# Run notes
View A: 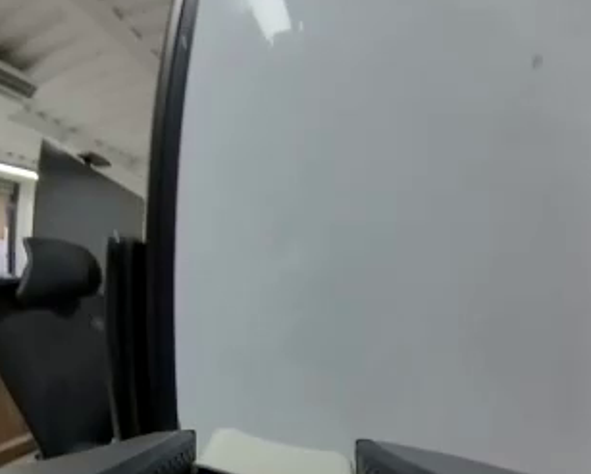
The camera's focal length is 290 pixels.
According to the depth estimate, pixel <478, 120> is 13 centimetres from the camera.
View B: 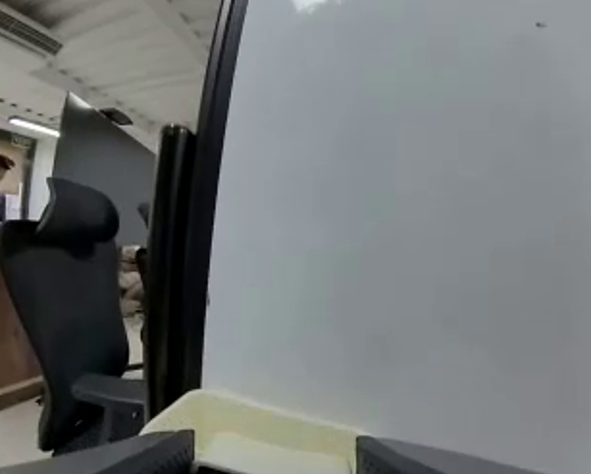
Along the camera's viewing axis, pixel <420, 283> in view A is 13 centimetres out.
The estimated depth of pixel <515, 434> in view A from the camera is 11 centimetres.
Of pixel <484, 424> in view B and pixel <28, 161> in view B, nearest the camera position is pixel <484, 424> in view B.
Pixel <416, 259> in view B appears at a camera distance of 15 centimetres.
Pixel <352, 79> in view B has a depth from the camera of 16 centimetres.
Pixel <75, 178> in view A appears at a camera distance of 110 centimetres.
